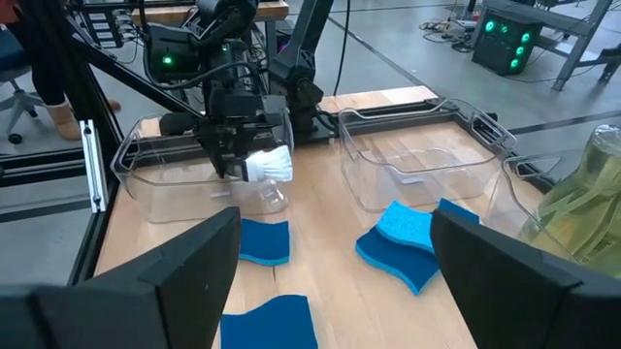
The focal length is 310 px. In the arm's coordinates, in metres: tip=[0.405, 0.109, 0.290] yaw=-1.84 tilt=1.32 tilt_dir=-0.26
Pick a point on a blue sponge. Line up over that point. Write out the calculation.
Blue sponge: pixel (264, 251)
Going straight down, the gripper lands: below the picture
Gap right in the picture ≈ -0.081 m
Gap up in the picture ≈ 0.212 m
Picture right, in the arm's axes = (cos(yaw), sin(yaw)) = (cos(-1.84), sin(-1.84)) = (-0.266, -0.964)
Picture up, in the arm's axes = (-sin(yaw), cos(yaw)) = (0.964, -0.266)
Move = gap right × picture right + gap up × picture up = -0.081 × (-0.266, -0.964) + 0.212 × (0.964, -0.266) = (0.226, 0.022) m
Target = tip + move = (0.405, 0.109) + (0.226, 0.022) = (0.631, 0.131) m
Length of the move = √(0.226² + 0.022²) = 0.227 m
Lined up before moving (within 0.02 m)? 0.227 ≥ 0.02, so no
